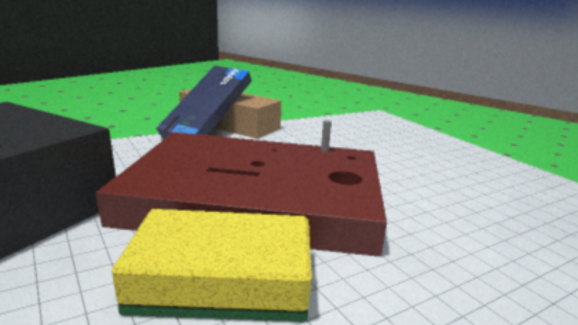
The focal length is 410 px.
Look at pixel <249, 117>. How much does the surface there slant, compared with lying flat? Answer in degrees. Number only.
90
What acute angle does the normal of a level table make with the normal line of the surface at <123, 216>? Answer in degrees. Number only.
90
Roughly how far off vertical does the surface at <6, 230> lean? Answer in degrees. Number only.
0
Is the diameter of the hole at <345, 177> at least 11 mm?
yep
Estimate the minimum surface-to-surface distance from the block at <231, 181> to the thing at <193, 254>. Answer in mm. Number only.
7
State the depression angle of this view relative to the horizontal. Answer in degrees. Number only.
21
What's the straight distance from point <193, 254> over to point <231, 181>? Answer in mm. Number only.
89
